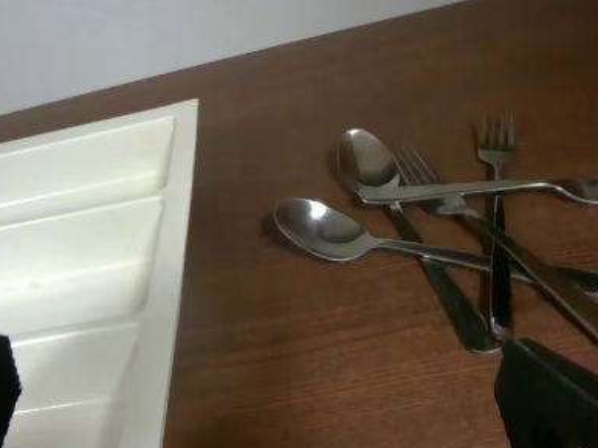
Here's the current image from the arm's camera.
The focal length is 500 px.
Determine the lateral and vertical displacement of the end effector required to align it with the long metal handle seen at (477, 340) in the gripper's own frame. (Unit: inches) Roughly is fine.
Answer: The gripper should go 5 inches right and 4 inches down.
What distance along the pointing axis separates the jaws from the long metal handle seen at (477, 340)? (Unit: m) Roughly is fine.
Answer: About 0.13 metres.
